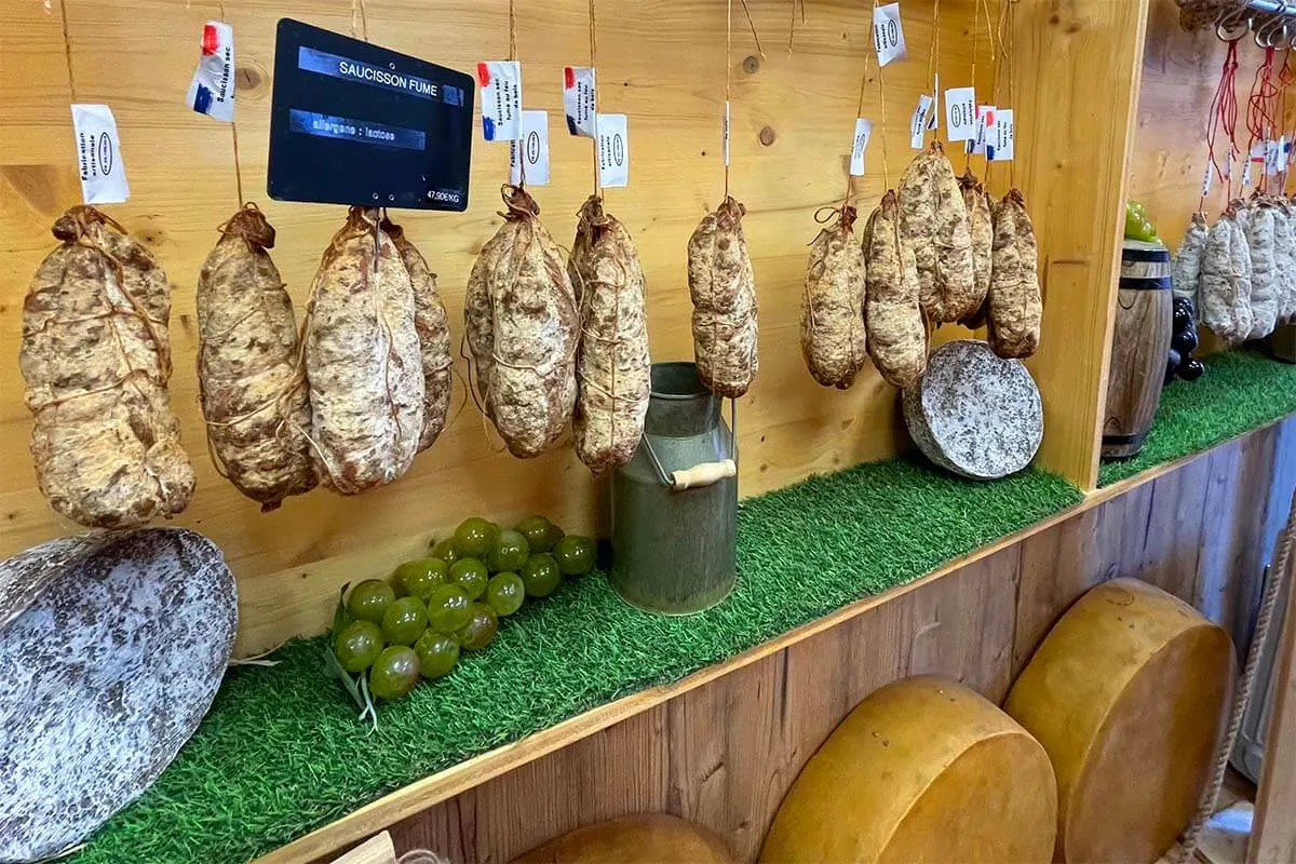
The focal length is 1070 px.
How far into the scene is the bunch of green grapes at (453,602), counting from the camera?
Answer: 85.2 centimetres
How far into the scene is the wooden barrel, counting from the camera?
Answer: 123.9 centimetres
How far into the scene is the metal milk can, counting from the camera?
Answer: 91.1 centimetres
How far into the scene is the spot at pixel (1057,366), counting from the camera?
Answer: 125.1 centimetres
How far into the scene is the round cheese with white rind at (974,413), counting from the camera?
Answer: 123.9 centimetres
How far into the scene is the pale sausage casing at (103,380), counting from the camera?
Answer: 63.7 centimetres
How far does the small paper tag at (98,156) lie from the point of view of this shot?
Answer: 65.6 centimetres
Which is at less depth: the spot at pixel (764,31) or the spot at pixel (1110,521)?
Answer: the spot at pixel (764,31)
